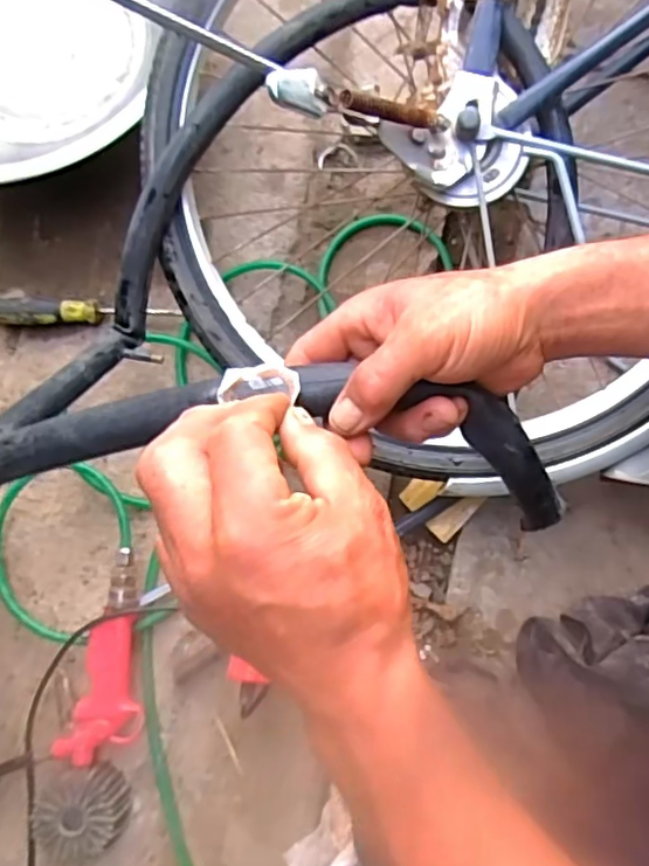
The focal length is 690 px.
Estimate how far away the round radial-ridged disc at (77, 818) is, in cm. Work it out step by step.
Opposite edges: (83, 767), (83, 864)
Actual size ≈ 8.3 cm
Size in pixels = 864 - 767 = 97 px
Distance = focal length · actual size / size in pixels = 690 · 8.3 / 97 = 59.0 cm
